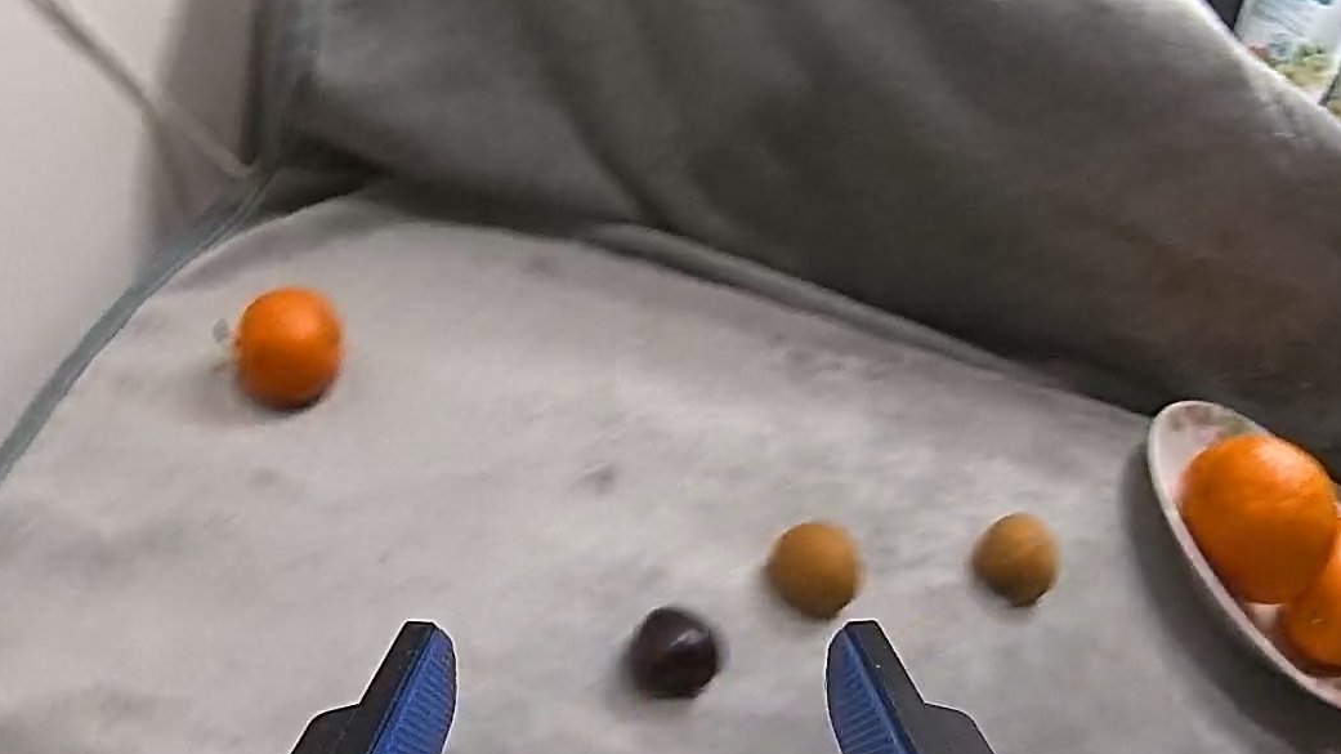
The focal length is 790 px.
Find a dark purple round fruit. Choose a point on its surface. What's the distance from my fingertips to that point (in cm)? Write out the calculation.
Where the fingertips would meet: at (639, 638), depth ≈ 13.1 cm
Dark purple round fruit: at (674, 655), depth ≈ 19.0 cm
Ahead = object depth - fingertip depth = 19.0 - 13.1 = 5.9 cm
Right of the fingertips ≈ 0.9 cm
Down from the fingertips ≈ 2.0 cm
Total distance = √(ahead² + right² + down²) = √(5.9² + 0.9² + 2.0²) = 6.3 cm
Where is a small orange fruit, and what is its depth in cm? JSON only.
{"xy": [287, 340], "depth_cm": 22.1}
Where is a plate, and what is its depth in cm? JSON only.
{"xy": [1183, 428], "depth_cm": 31.5}
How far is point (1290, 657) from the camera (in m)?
0.243
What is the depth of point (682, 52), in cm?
28.6
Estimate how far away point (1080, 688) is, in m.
0.223
